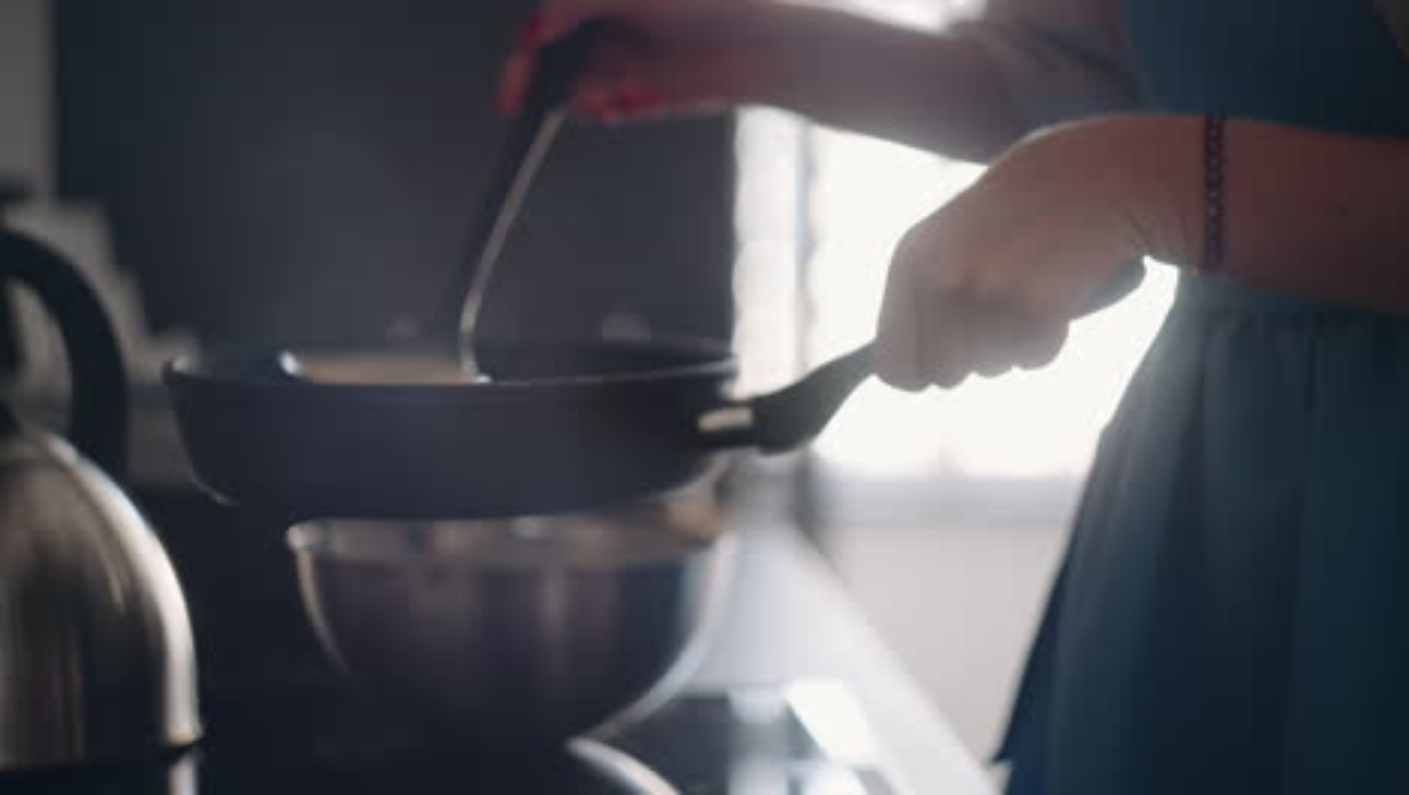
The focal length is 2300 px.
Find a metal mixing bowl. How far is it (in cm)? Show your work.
Position in the image: (516, 612)
Endpoints: (314, 621), (715, 600)
Apparent span = sqrt((715 - 314)^2 + (621 - 600)^2) = 402 px
Actual span ≈ 18.2 cm
Distance from the camera = focal length * actual span / apparent span = 2300 * 18.2 / 402 = 104.1 cm
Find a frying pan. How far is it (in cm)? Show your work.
Position in the image: (492, 429)
Endpoints: (194, 447), (1142, 275)
Apparent span = sqrt((1142 - 194)^2 + (447 - 275)^2) = 963 px
Actual span ≈ 40.2 cm
Distance from the camera = focal length * actual span / apparent span = 2300 * 40.2 / 963 = 96.0 cm
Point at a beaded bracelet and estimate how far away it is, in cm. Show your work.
Position in the image: (1211, 194)
Endpoints: (1211, 272), (1214, 115)
Apparent span = sqrt((1214 - 1211)^2 + (272 - 115)^2) = 157 px
Actual span ≈ 6.3 cm
Distance from the camera = focal length * actual span / apparent span = 2300 * 6.3 / 157 = 92.3 cm
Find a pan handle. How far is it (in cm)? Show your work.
Position in the image: (829, 392)
Endpoints: (702, 438), (1142, 275)
Apparent span = sqrt((1142 - 702)^2 + (438 - 275)^2) = 469 px
Actual span ≈ 20.2 cm
Distance from the camera = focal length * actual span / apparent span = 2300 * 20.2 / 469 = 99.1 cm
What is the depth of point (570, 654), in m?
1.04
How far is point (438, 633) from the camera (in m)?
1.03
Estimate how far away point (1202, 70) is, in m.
1.06
